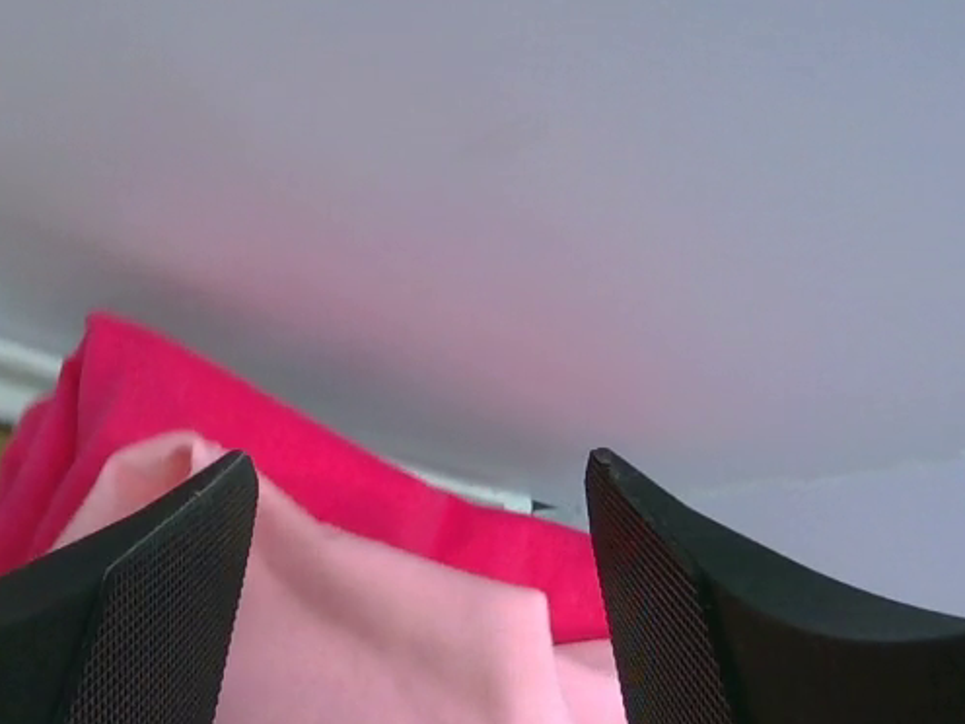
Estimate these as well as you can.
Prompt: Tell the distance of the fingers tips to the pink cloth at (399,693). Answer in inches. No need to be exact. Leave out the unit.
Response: 2

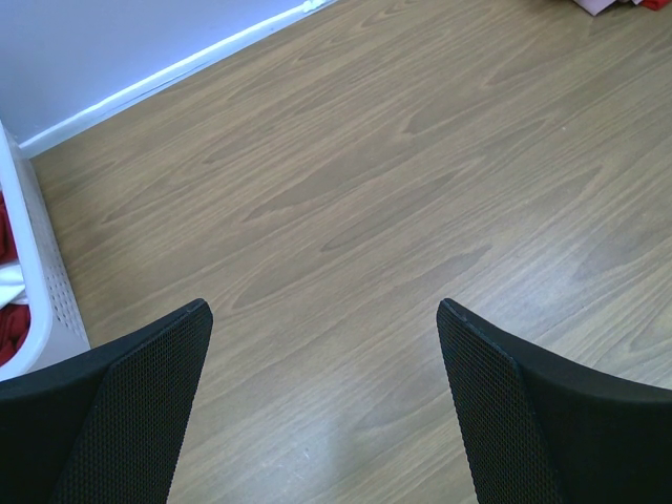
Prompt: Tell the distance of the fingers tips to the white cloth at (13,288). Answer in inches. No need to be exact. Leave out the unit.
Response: 14

